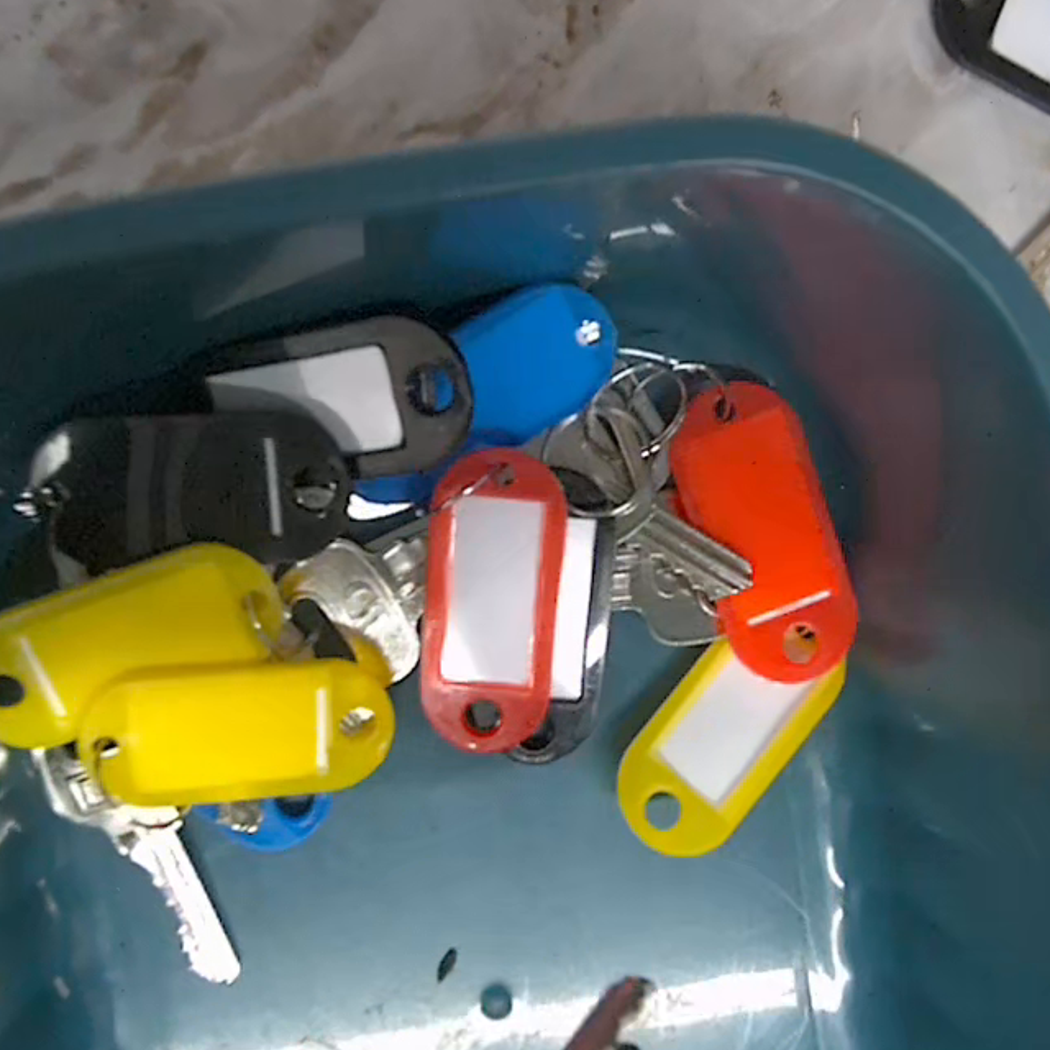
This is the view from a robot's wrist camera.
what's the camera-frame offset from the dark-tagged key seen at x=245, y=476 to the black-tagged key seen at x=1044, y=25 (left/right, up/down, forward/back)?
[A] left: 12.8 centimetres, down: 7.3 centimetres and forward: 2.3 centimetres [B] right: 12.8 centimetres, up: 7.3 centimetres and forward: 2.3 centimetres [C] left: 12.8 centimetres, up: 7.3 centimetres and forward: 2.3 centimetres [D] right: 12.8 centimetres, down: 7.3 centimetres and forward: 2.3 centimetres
B

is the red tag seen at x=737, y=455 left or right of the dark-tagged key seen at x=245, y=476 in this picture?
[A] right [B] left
A

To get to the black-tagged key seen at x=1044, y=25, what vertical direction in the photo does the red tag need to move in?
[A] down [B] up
B

